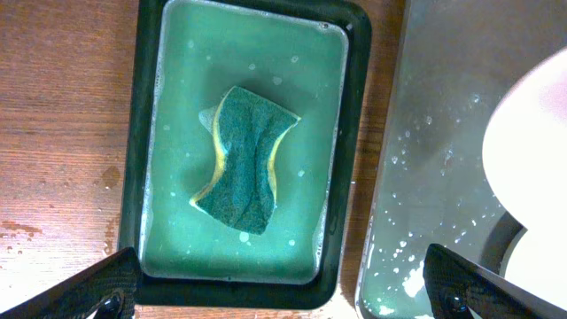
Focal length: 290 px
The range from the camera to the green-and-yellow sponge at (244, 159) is 26 centimetres.
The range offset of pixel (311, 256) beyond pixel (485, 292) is 22 centimetres.
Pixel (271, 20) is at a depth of 27 centimetres.
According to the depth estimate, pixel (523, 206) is 23 centimetres from the camera.
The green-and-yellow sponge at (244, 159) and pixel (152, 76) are 11 centimetres apart.
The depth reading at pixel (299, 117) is 27 centimetres.
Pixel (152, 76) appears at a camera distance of 25 centimetres.
